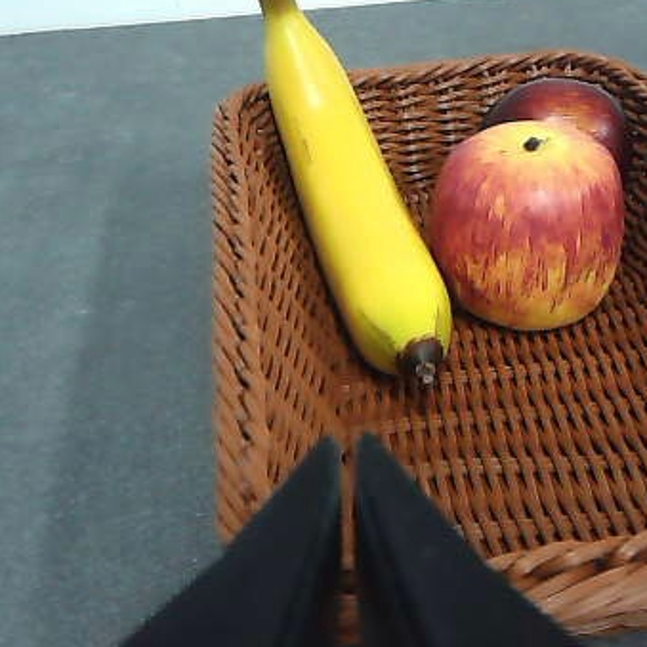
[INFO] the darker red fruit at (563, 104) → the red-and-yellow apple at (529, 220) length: 8.4cm.
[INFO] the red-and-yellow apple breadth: 6.8cm.
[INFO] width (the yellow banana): 3.8cm.
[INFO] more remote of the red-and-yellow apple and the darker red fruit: The darker red fruit.
